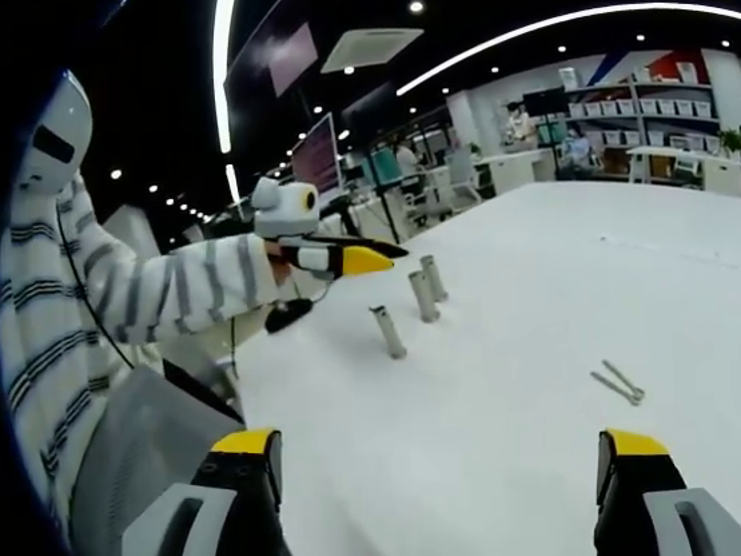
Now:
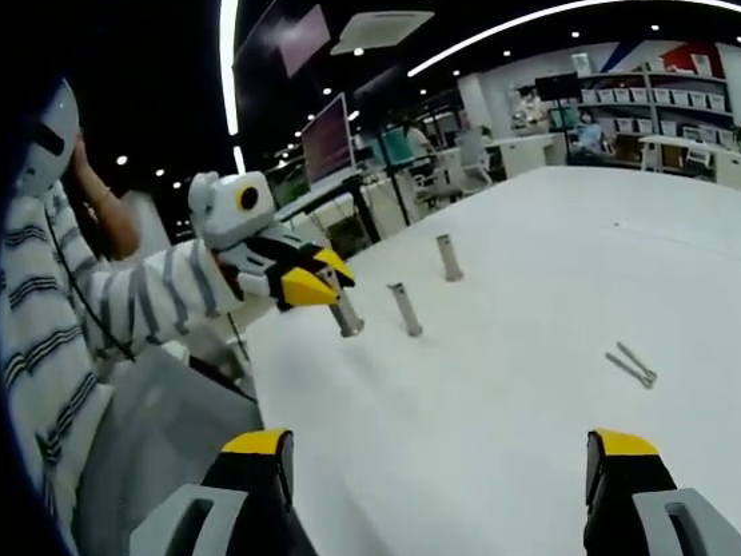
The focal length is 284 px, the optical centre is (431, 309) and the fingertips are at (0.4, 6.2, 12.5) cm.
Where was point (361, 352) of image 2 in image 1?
[348, 372]
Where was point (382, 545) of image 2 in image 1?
out of view
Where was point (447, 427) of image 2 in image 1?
[433, 448]
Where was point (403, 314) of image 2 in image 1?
[386, 337]
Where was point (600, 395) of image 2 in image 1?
[587, 413]
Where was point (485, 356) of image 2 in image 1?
[470, 377]
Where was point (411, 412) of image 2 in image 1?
[400, 430]
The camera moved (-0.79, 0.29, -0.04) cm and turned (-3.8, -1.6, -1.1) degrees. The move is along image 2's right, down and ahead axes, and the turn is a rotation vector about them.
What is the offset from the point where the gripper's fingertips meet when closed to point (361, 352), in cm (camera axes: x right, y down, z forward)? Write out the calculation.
Match in image 1: (348, 372)
Lens distortion: small
Without the rotation = (348, 372) rotated by (3.8, 1.6, 1.1) degrees = (357, 351)
Shift in x = 357 - 361 = -4 px, too small to triangulate
Estimated depth: about 32.3 cm
Right of the camera: about -8.2 cm
Down from the camera: about 5.0 cm
From the fingertips = (right, down, depth) - fingertips = (-8.2, 5.0, 32.3) - (0.4, 6.2, 12.5) = (-8.6, -1.2, 19.8) cm
Is that point where the fingertips would close? no
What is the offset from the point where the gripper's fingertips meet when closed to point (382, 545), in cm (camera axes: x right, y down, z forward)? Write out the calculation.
Match in image 1: out of view, so can't triangulate
Estimated depth: about 13.6 cm
Right of the camera: about -3.2 cm
Down from the camera: about 15.5 cm
From the fingertips = (right, down, depth) - fingertips = (-3.2, 15.5, 13.6) - (0.4, 6.2, 12.5) = (-3.6, 9.3, 1.1) cm
Is that point where the fingertips would close? no
